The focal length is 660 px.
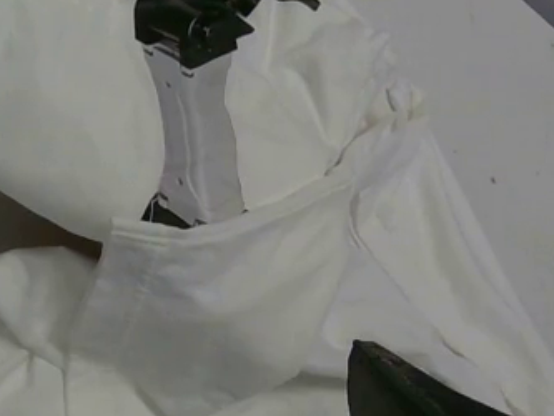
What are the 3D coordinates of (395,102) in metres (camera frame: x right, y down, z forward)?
(0.093, -0.083, 0.554)

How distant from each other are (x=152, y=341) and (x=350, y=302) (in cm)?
20.8

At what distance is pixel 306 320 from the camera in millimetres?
345

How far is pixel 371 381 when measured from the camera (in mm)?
131

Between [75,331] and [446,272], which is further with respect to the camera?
[446,272]

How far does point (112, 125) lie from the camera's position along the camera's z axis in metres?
0.300

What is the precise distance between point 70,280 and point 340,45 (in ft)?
0.667

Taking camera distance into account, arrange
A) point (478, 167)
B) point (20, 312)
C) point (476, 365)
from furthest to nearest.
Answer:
point (478, 167) > point (476, 365) > point (20, 312)

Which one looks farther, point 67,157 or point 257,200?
point 257,200

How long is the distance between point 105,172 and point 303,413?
0.247 m

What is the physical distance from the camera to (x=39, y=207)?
0.293 meters

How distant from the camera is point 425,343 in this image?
54.1cm

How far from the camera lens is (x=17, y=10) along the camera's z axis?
0.953ft

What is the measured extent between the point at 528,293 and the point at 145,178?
0.463 m

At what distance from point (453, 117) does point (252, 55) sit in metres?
0.314

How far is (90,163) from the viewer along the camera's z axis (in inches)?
11.48

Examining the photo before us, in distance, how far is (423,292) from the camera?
55.3 cm

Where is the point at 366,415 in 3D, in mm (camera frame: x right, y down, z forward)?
(18, 42, 134)

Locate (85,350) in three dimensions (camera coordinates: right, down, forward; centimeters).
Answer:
(-10.6, 7.9, 34.9)

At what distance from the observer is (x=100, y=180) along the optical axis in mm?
292

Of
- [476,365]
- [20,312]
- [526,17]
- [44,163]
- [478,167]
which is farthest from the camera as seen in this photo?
[526,17]

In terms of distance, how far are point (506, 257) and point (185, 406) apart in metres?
0.376

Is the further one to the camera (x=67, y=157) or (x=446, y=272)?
(x=446, y=272)
